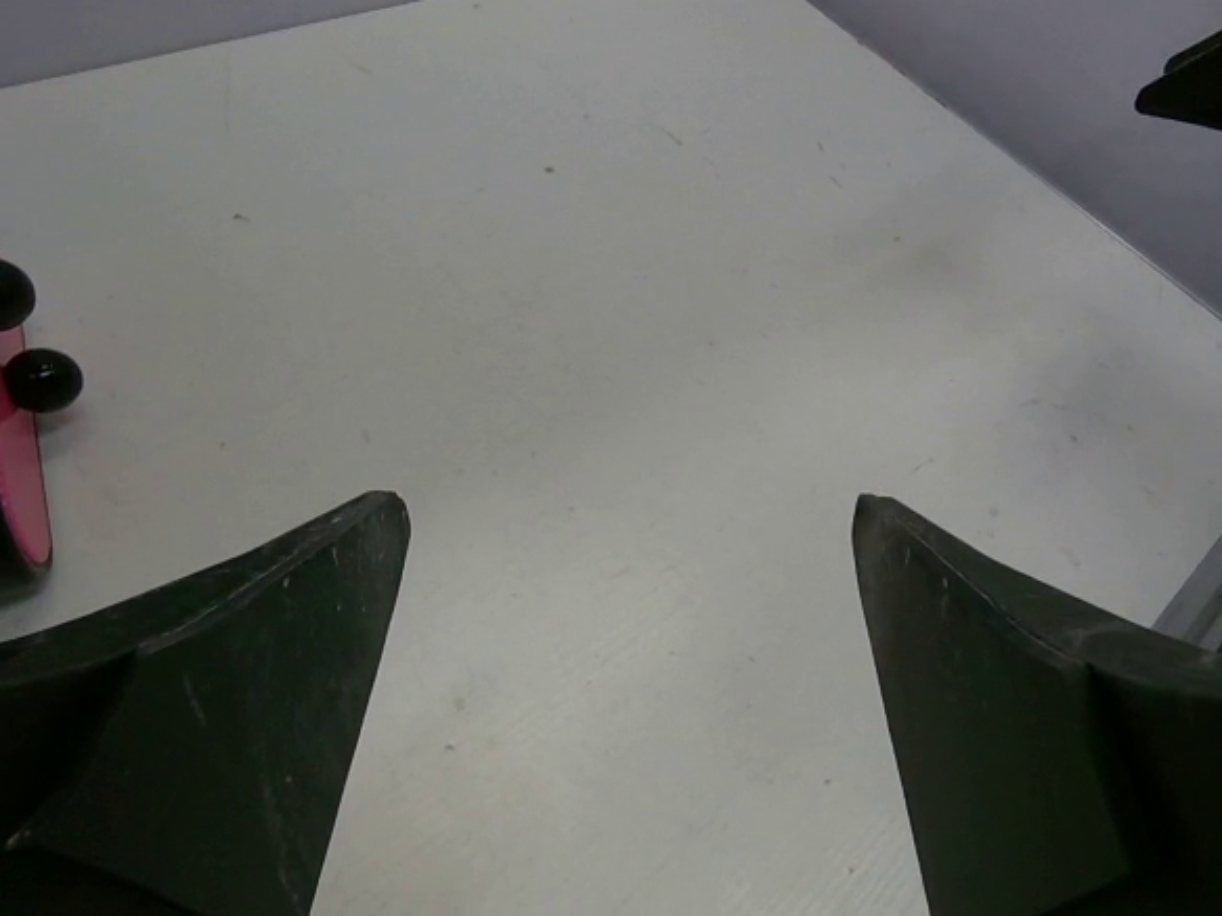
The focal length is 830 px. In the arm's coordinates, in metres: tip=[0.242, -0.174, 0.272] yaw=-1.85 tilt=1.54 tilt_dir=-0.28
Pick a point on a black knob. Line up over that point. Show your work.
Black knob: pixel (45, 380)
Spot straight below the gripper: (509, 820)
Offset right in the image ~ -0.234 m
Offset up in the image ~ 0.161 m
Image right, in the arm's axes = (cos(yaw), sin(yaw)) = (cos(-1.85), sin(-1.85)) = (-0.276, -0.961)
Image up, in the arm's axes = (-sin(yaw), cos(yaw)) = (0.961, -0.276)
Move = offset right * image right + offset up * image up = -0.234 * (-0.276, -0.961) + 0.161 * (0.961, -0.276) = (0.219, 0.180) m
New position = tip + move = (0.242, -0.174) + (0.219, 0.180) = (0.461, 0.006) m
Distance to move = sqrt(0.219**2 + 0.180**2) = 0.283 m
Lined up already (within 0.02 m)? 0.283 >= 0.02, so no
